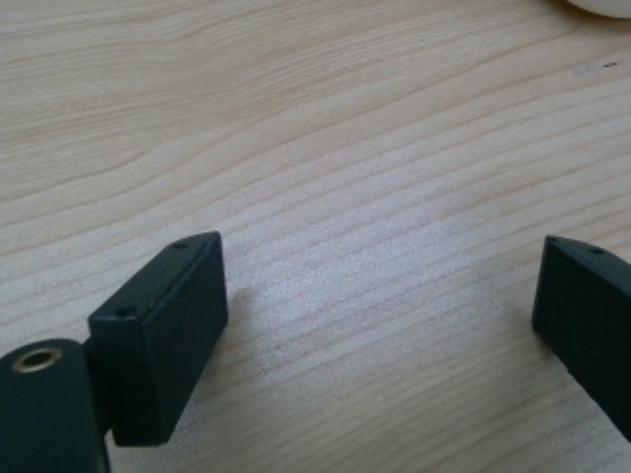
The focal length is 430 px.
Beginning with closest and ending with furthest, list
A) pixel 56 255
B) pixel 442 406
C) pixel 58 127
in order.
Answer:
pixel 442 406
pixel 56 255
pixel 58 127

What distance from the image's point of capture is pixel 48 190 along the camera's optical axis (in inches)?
5.10

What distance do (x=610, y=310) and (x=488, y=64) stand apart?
0.109 m

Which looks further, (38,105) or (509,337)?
(38,105)

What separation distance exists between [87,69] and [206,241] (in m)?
0.107

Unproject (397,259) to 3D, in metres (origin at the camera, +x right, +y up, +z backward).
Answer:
(0.022, -0.006, -0.115)

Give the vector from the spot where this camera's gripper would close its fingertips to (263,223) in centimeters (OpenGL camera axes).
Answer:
(-3.0, 1.1, -0.8)

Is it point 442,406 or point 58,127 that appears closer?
point 442,406

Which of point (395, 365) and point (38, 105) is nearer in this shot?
point (395, 365)

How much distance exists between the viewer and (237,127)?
0.138m

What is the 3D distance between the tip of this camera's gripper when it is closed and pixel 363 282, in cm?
0.6

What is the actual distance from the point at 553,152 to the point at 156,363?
4.83 inches

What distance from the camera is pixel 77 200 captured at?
0.418 ft

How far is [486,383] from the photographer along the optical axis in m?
0.099

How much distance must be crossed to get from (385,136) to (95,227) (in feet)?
0.291

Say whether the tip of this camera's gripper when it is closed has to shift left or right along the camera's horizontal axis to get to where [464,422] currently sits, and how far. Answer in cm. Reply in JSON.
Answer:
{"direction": "right", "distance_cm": 1.8}

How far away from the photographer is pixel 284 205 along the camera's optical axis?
0.403 feet

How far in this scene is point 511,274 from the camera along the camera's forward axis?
11.1 cm

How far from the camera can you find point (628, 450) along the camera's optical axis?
9.0 cm

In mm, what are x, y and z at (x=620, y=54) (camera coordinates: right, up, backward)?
(108, 65, -145)

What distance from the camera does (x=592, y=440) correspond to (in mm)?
92

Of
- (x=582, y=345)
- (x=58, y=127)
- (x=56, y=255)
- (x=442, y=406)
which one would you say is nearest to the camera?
(x=582, y=345)

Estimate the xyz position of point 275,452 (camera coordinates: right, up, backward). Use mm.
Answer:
(-9, -48, -95)

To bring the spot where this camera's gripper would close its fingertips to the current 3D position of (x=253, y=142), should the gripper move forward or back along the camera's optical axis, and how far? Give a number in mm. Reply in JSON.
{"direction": "forward", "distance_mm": 22}

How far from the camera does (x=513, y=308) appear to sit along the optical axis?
0.107 m

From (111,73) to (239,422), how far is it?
0.125 m

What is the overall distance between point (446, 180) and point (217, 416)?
0.088m
